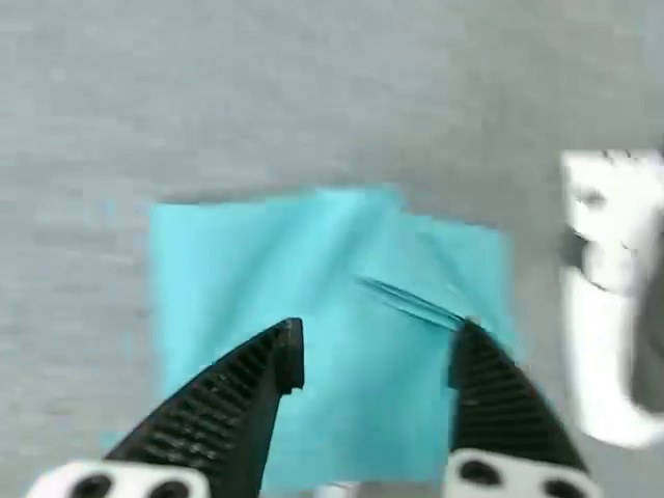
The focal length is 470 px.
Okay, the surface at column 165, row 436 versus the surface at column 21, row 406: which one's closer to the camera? surface at column 165, row 436
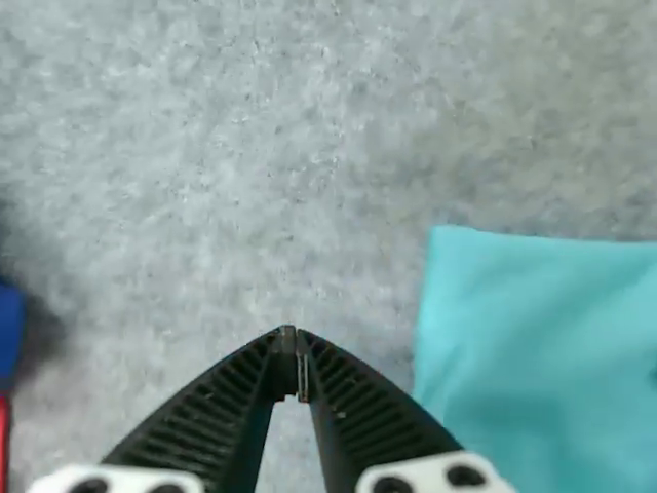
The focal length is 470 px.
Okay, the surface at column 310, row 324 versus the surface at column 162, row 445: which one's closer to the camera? surface at column 162, row 445
